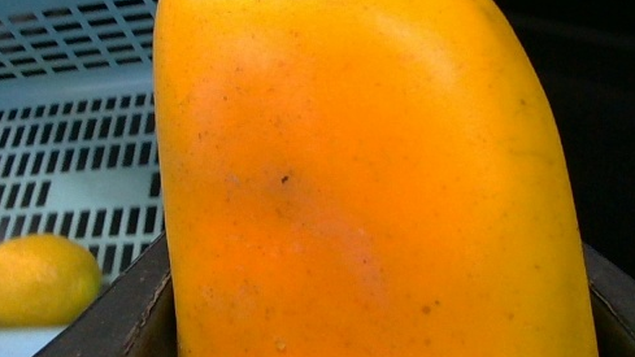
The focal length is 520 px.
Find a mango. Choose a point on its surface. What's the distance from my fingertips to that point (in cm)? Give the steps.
Where the fingertips would meet: pixel (368, 221), depth: about 10.0 cm
Mango: pixel (366, 152), depth: about 6.2 cm
Ahead = object depth - fingertip depth = 6.2 - 10.0 = -3.8 cm
Right of the fingertips: about -0.3 cm
Down from the fingertips: about -1.7 cm
Distance = sqrt(ahead^2 + right^2 + down^2) = sqrt((-3.8)^2 + (-0.3)^2 + (-1.7)^2) = 4.2 cm
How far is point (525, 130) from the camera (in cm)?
6.6
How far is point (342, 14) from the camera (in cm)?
6.5
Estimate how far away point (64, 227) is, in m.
0.381
